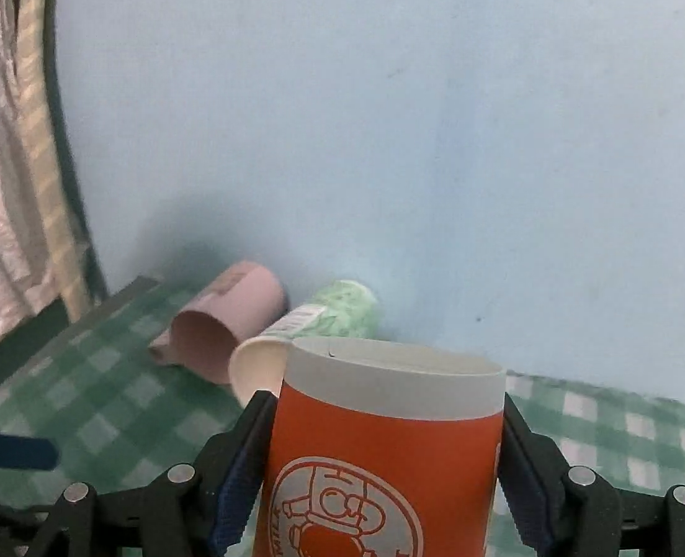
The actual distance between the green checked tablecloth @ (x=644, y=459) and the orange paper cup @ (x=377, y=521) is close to 301 mm.
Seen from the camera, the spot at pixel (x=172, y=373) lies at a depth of 310 mm.
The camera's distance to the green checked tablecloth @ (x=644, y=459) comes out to 218 mm.
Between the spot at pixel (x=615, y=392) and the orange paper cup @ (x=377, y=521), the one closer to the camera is the orange paper cup @ (x=377, y=521).
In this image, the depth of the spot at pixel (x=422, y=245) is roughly 308 mm.
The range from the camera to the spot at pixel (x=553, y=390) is 299 mm.
